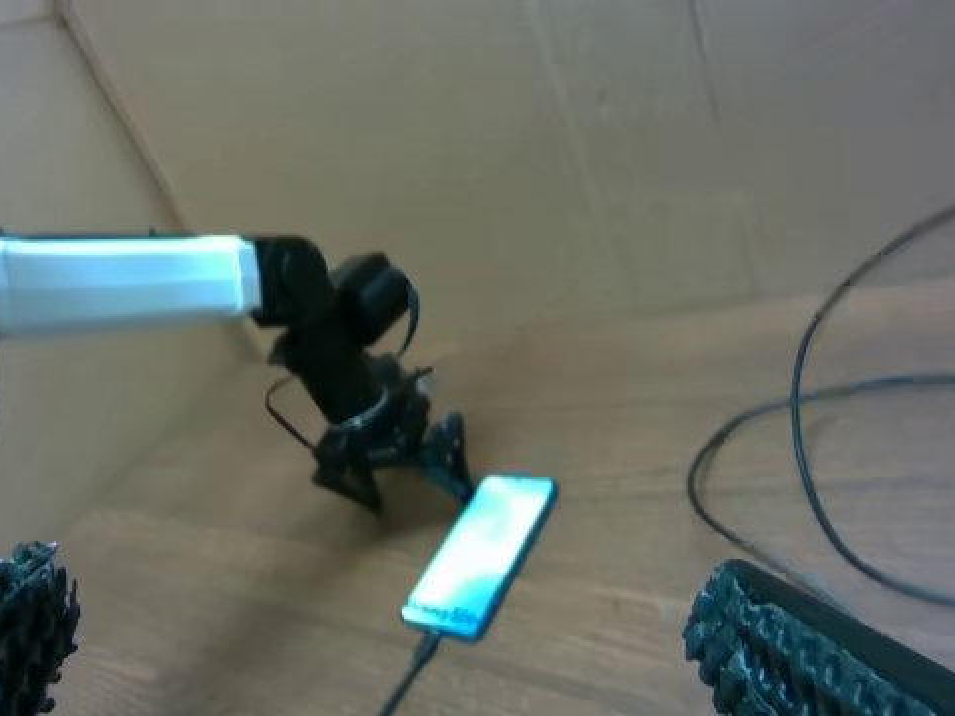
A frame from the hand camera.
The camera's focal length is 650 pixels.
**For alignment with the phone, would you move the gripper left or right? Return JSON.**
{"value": "right"}

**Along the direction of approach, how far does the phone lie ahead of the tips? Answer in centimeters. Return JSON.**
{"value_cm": 30.0}

